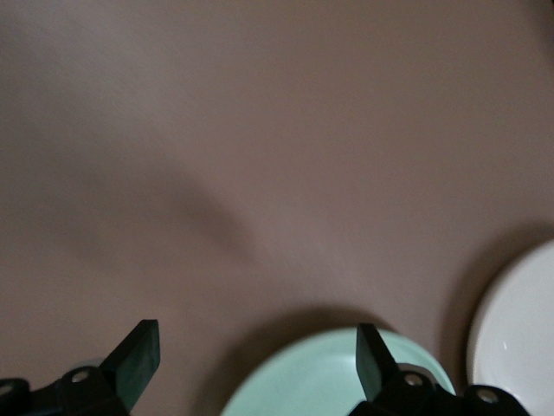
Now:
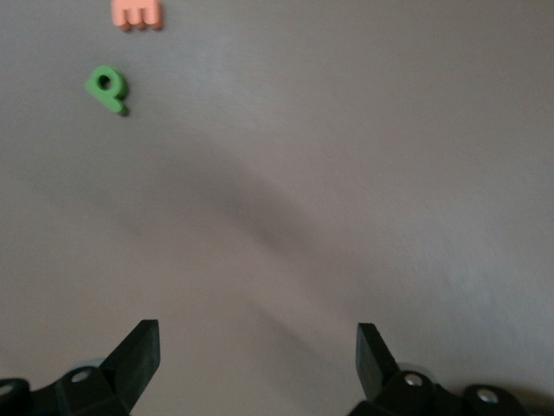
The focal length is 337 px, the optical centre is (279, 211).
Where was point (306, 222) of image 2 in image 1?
[137, 114]
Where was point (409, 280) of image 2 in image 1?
[247, 190]
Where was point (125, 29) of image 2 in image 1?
out of view
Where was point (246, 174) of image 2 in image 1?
[62, 45]
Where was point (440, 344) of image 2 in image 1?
[274, 259]
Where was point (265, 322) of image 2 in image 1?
[75, 232]
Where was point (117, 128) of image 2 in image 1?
out of view
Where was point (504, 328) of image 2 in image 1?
[333, 244]
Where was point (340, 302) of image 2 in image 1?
[171, 210]
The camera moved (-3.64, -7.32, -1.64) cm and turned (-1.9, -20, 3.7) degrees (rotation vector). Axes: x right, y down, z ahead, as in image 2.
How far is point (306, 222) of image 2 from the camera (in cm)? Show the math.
In image 1: (137, 114)
Lens distortion: small
Without the rotation = (137, 114) rotated by (1.9, 20, -3.7) degrees = (256, 115)
Disparity in y = 115 - 222 = -107 px
Pixels from centre = 115 - 211 = -96 px
Depth = (focal length × move down - pixels from centre × move ahead) / disparity = (337 × (-7.32) - (-96) × (-1.64)) / (-107) = (-2466.84 - 157.44) / (-107) = -2624.28 / (-107) = 24.5 cm
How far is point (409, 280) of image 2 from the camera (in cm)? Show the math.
In image 1: (247, 190)
Lens distortion: small
Without the rotation = (247, 190) rotated by (1.9, 20, -3.7) degrees = (365, 176)
Disparity in y = 176 - 280 = -104 px
Pixels from centre = 176 - 211 = -35 px
Depth = (focal length × move down - pixels from centre × move ahead) / disparity = (337 × (-7.32) - (-35) × (-1.64)) / (-104) = (-2466.84 - 57.4) / (-104) = -2524.24 / (-104) = 24.3 cm
